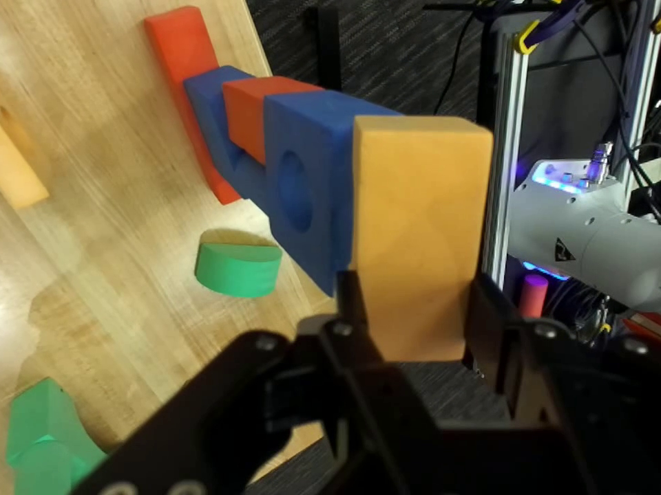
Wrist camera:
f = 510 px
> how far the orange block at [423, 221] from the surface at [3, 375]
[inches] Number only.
17.7
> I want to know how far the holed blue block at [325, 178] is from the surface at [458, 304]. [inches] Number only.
2.9
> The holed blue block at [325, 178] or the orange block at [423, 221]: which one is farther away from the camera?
holed blue block
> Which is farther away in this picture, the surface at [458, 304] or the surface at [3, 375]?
surface at [3, 375]
